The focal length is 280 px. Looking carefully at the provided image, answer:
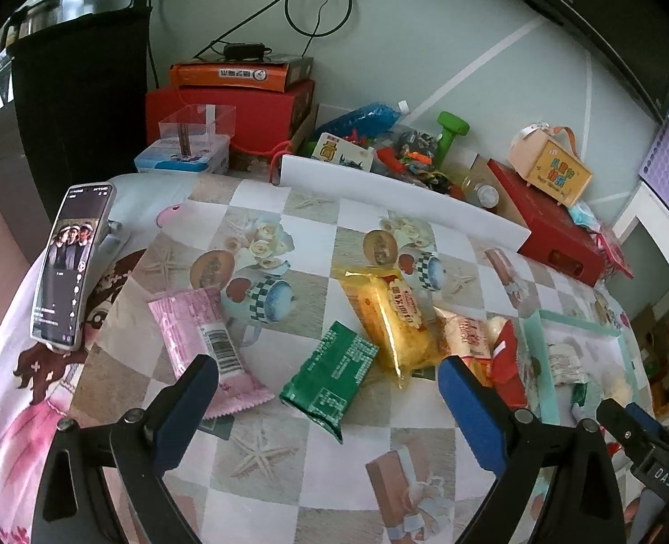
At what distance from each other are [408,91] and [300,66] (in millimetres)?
248

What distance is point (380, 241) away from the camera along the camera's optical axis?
0.301m

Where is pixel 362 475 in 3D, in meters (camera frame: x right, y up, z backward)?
(0.021, -0.142, -0.154)

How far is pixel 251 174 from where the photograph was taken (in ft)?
1.545

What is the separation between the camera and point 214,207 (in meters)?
0.282

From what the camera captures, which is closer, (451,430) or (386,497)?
(386,497)

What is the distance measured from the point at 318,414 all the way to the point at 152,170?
41.0 cm

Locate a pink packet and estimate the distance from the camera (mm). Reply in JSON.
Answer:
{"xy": [206, 336], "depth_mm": 163}

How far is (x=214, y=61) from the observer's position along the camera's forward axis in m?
0.351

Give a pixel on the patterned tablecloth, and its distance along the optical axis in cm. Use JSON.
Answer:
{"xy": [328, 467], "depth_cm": 15.5}

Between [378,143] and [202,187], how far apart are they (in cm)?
35.9

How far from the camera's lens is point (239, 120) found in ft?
1.310

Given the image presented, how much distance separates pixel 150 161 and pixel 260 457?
427mm

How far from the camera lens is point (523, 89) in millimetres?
424

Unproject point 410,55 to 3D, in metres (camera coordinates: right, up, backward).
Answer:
(0.165, 0.460, -0.439)

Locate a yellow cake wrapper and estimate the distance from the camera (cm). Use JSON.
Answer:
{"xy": [391, 323], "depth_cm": 19.7}

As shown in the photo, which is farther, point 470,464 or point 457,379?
point 470,464

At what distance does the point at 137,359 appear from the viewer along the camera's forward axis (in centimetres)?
16.1

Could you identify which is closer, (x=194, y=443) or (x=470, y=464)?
(x=194, y=443)

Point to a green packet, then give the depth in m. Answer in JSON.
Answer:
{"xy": [330, 377], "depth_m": 0.177}

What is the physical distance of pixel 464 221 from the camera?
1.221ft
